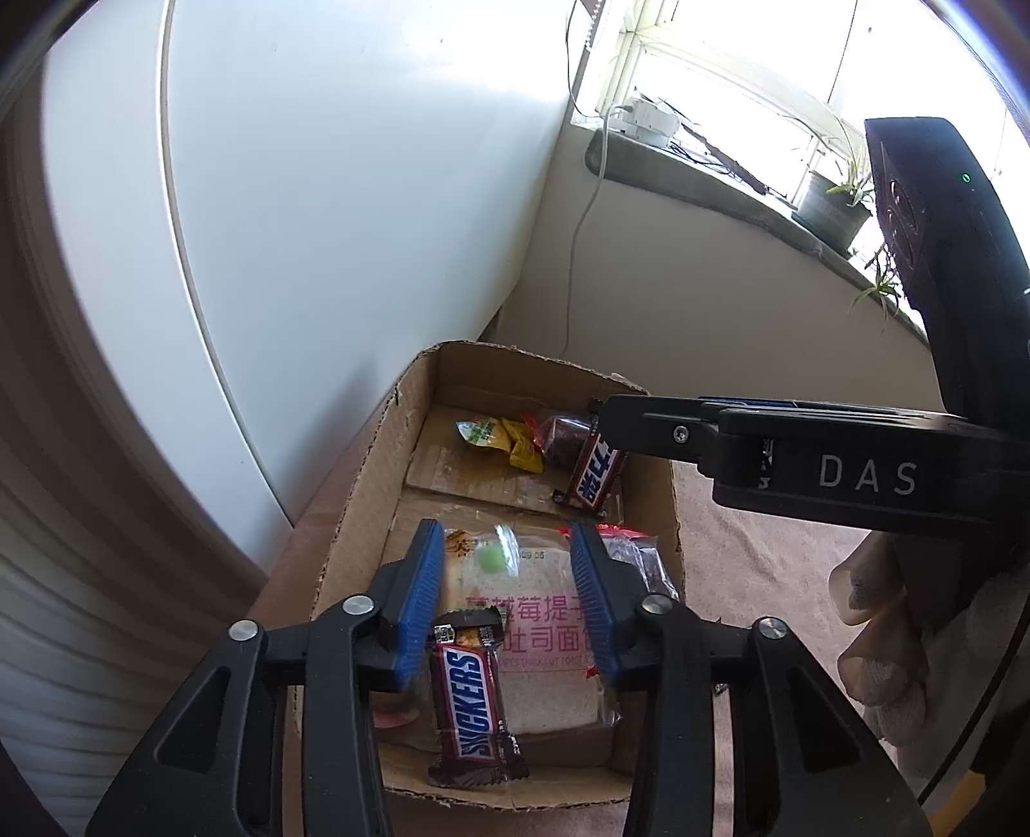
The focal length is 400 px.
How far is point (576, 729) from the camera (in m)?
0.147
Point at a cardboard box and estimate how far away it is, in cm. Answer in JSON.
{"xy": [387, 478], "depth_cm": 22.6}
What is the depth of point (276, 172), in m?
0.107
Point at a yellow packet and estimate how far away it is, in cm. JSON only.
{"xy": [523, 457], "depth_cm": 27.4}
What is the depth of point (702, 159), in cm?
68.6
